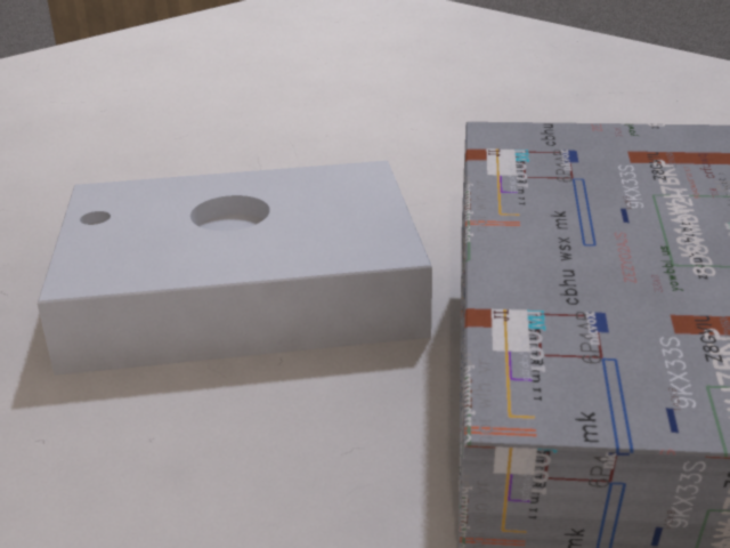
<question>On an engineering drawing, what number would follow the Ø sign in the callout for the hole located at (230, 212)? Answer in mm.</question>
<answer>24 millimetres</answer>
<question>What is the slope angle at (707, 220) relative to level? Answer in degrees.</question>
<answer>8°</answer>
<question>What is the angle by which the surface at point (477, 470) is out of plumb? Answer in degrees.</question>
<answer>8°</answer>
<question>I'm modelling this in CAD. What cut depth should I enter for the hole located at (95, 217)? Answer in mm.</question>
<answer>4 millimetres</answer>
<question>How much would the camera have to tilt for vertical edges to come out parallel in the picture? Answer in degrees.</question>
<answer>30°</answer>
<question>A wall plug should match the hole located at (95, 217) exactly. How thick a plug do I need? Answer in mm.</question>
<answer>9 millimetres</answer>
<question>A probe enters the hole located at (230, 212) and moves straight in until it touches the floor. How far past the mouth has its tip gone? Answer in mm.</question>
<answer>7 millimetres</answer>
